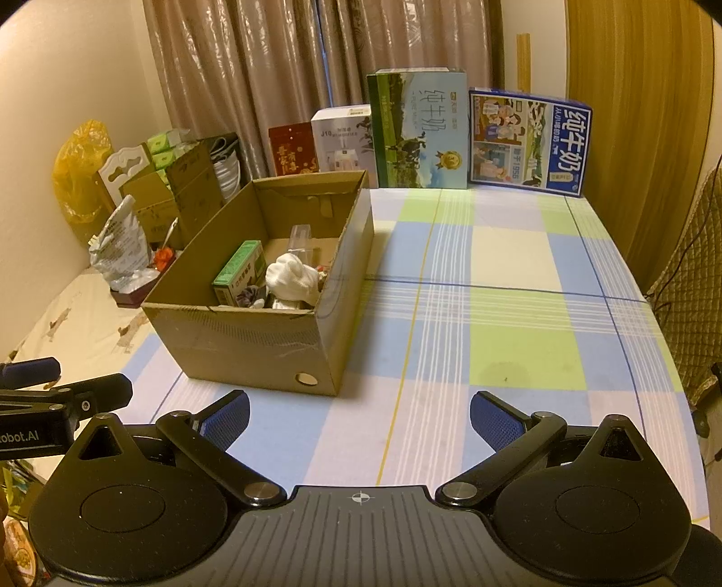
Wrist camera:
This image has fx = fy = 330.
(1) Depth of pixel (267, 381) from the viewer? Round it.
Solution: Approximately 37 centimetres.
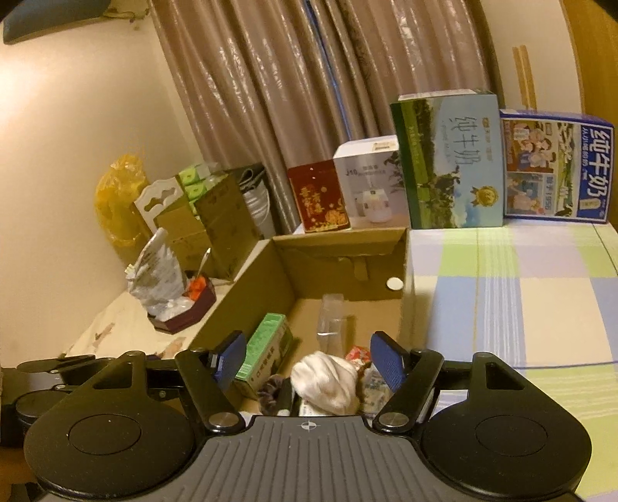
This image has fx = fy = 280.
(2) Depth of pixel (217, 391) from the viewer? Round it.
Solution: Approximately 7 centimetres.
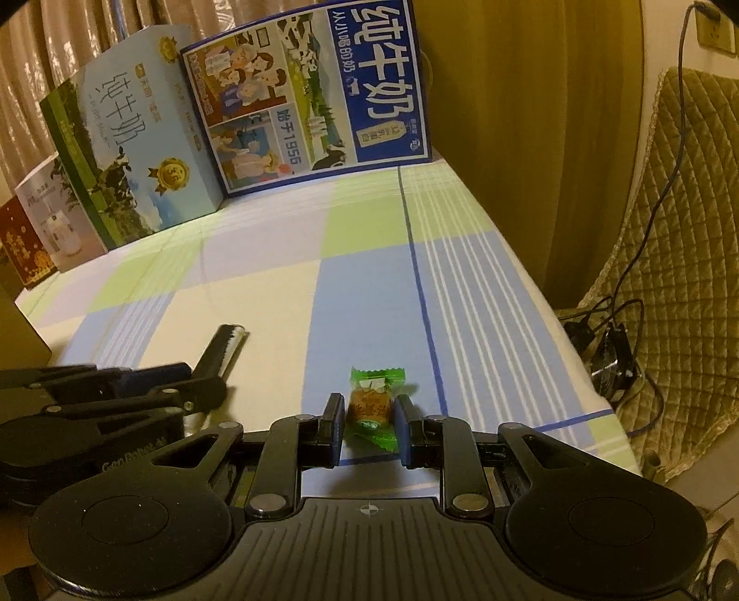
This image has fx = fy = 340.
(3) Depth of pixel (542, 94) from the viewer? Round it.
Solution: Approximately 42 centimetres.
